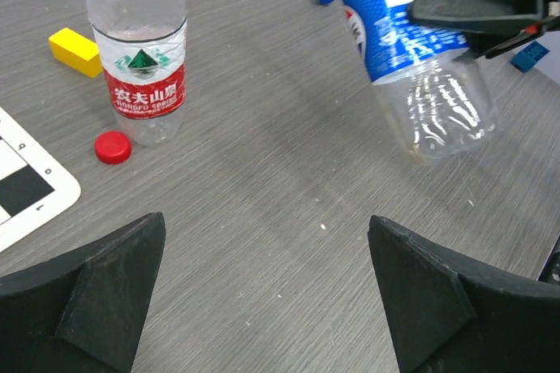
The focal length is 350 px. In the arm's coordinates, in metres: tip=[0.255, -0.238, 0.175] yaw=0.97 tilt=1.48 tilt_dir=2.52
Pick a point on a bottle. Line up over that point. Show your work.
Bottle: pixel (136, 12)
Spot straight below the gripper: (227, 314)
Offset right in the picture ≈ -0.083 m
Offset up in the picture ≈ 0.146 m
Picture right, in the arm's axes = (cos(yaw), sin(yaw)) = (cos(0.97), sin(0.97)) = (0.565, 0.825)
Picture up, in the arm's axes = (-sin(yaw), cos(yaw)) = (-0.825, 0.565)
Move = offset right × picture right + offset up × picture up = -0.083 × (0.565, 0.825) + 0.146 × (-0.825, 0.565) = (-0.167, 0.014) m
Goal = tip + move = (0.255, -0.238) + (-0.167, 0.014) = (0.088, -0.224) m
Distance to move = √((-0.167)² + 0.014²) = 0.168 m
Lined up already (within 0.02 m)? 0.168 ≥ 0.02, so no
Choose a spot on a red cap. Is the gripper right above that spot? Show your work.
Red cap: pixel (113, 143)
Spot straight below the gripper: (227, 314)
Offset right in the picture ≈ -0.117 m
Offset up in the picture ≈ 0.142 m
Picture right, in the arm's axes = (cos(yaw), sin(yaw)) = (cos(0.97), sin(0.97)) = (0.565, 0.825)
Picture up, in the arm's axes = (-sin(yaw), cos(yaw)) = (-0.825, 0.565)
Move = offset right × picture right + offset up × picture up = -0.117 × (0.565, 0.825) + 0.142 × (-0.825, 0.565) = (-0.183, -0.016) m
Goal = tip + move = (0.255, -0.238) + (-0.183, -0.016) = (0.072, -0.254) m
Distance to move = √((-0.183)² + (-0.016)²) = 0.184 m
Lined up (within 0.02 m)? 0.184 ≥ 0.02, so no
